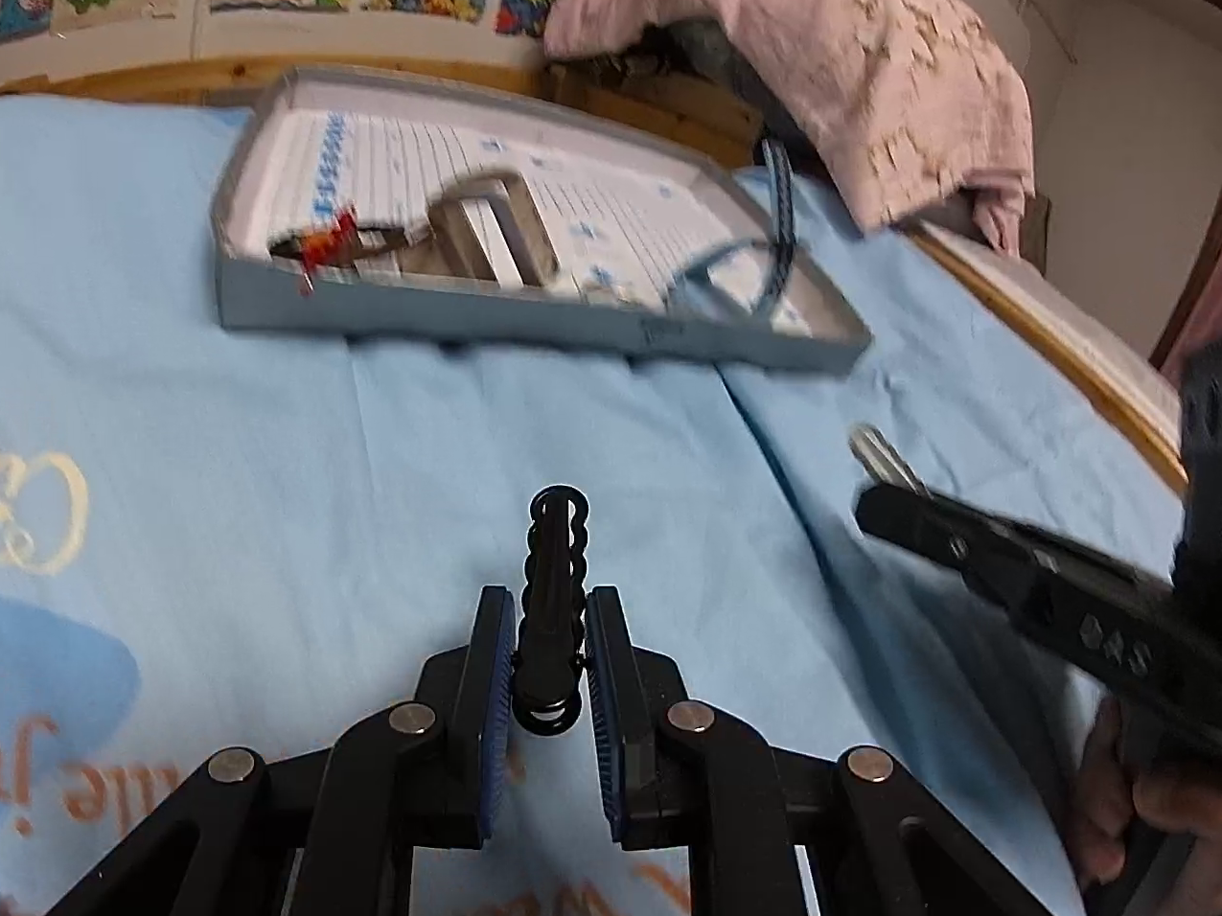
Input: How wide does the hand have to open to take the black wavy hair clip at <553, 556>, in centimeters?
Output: 1 centimeter
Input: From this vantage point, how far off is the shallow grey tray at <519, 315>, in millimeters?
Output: 230 millimeters
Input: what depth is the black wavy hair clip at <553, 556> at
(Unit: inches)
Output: 5 inches
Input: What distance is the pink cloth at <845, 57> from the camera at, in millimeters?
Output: 435 millimeters
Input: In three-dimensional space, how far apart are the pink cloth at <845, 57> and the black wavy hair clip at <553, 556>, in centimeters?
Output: 60 centimeters
